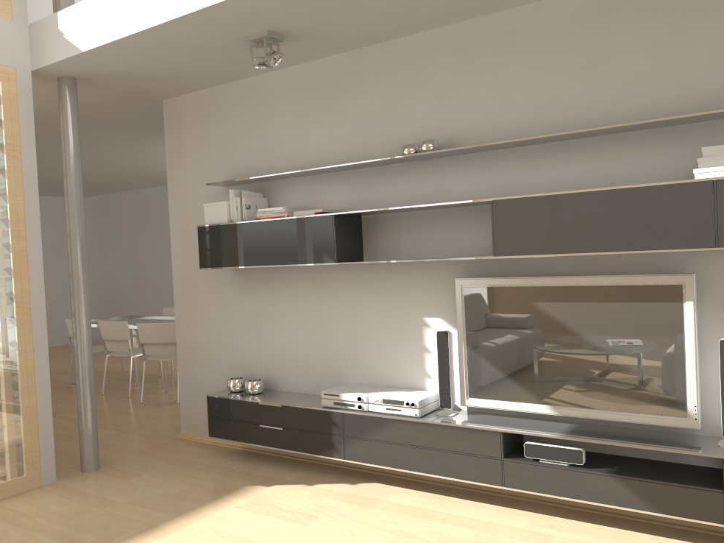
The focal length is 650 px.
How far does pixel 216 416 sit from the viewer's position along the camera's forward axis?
4.58 m

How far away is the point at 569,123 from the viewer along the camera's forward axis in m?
3.41

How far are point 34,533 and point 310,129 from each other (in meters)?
2.88

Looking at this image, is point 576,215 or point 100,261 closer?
point 576,215

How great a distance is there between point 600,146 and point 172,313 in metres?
6.50

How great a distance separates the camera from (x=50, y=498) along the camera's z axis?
3.99 m

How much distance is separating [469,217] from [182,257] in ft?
8.10

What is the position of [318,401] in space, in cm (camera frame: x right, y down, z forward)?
(-28, 85, 425)

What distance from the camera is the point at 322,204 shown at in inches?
171

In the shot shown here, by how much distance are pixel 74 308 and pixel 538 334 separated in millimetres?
3051

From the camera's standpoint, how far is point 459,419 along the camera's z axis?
3.64 m

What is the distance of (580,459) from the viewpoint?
319cm

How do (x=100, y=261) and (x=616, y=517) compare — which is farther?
(x=100, y=261)

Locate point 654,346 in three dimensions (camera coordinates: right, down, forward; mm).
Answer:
(1409, 363, 3156)

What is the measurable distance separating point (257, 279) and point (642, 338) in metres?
2.62

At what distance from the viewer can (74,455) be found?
4870 millimetres

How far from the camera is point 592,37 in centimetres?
333

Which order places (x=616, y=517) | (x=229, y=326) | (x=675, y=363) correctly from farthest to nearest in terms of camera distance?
(x=229, y=326)
(x=616, y=517)
(x=675, y=363)

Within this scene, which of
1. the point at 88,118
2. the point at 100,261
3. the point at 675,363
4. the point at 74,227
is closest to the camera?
the point at 675,363

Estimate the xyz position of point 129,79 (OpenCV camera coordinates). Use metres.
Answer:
(-1.63, -1.34, 4.55)

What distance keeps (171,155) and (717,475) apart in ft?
13.9

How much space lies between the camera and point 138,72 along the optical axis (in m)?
4.39
